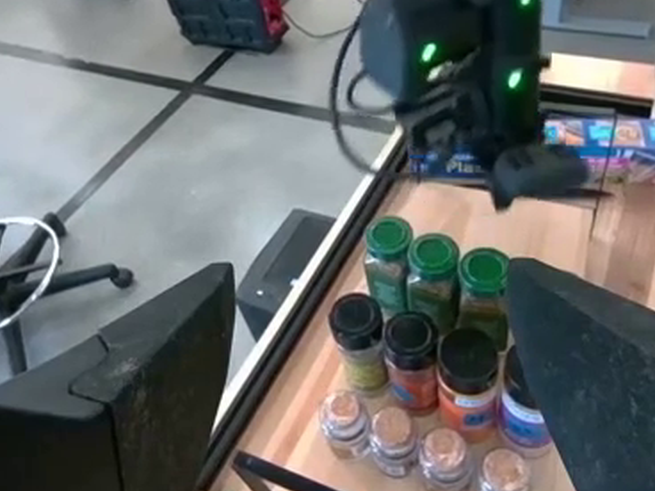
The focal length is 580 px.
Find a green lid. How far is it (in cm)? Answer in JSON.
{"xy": [435, 251], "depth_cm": 49.7}
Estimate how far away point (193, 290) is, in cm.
8.9
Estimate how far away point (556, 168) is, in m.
0.39
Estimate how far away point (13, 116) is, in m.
2.65
